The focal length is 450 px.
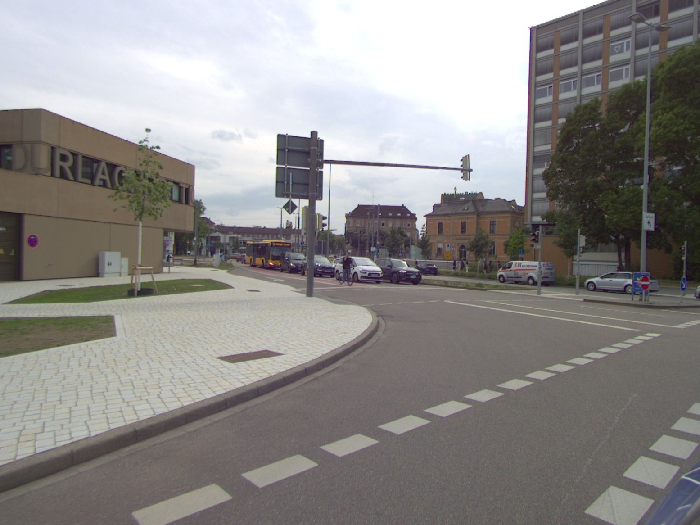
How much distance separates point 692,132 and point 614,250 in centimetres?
2095

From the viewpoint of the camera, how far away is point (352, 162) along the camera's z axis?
58.9ft

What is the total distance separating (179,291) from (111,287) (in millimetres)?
3796

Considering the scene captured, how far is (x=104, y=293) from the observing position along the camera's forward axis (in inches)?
643

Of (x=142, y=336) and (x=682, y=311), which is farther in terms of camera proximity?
(x=682, y=311)

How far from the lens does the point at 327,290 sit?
20.4 meters

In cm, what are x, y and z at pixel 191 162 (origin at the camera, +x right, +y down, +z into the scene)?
(-1142, -692, 3179)

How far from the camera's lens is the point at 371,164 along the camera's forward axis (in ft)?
59.9

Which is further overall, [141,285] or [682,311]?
[141,285]

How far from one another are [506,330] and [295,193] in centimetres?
1026

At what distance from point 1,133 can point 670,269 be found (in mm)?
58146

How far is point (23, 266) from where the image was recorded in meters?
19.1

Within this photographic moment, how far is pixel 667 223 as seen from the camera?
36444 millimetres

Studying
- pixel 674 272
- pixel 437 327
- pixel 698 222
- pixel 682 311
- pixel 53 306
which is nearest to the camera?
pixel 437 327

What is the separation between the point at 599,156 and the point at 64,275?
4068cm

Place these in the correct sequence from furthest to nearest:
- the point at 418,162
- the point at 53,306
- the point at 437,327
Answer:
1. the point at 418,162
2. the point at 53,306
3. the point at 437,327

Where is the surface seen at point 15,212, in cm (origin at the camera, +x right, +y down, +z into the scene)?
(-1451, -209, 1891)

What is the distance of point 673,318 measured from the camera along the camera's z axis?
1285 cm

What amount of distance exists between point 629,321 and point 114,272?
76.4ft

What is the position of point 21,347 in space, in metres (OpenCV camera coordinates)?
(-5.25, 1.30, 7.02)

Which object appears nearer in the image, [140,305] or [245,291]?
[140,305]

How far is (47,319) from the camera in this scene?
10264 millimetres

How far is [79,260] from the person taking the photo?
2208 cm
